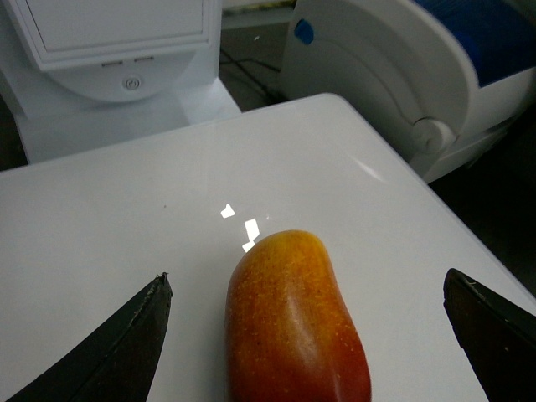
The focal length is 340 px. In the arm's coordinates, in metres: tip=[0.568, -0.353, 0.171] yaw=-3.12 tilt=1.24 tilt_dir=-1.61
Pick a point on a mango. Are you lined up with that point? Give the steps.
Mango: at (295, 347)
Spot straight below the gripper: (280, 335)
Error right in the picture: about 0.006 m
Error up in the picture: about -0.004 m
Picture right, in the arm's axes = (cos(yaw), sin(yaw)) = (cos(-3.12), sin(-3.12)) = (-1.000, -0.022)
Picture up, in the arm's axes = (-sin(yaw), cos(yaw)) = (0.022, -1.000)
Move = error right * picture right + error up * picture up = 0.006 * (-1.000, -0.022) + (-0.004) * (0.022, -1.000) = (-0.006, 0.004) m
Target = tip + move = (0.568, -0.353) + (-0.006, 0.004) = (0.562, -0.349) m
Distance to move = sqrt((-0.006)^2 + 0.004^2) = 0.007 m
Lined up (within 0.02 m)? 0.007 < 0.02, so yes
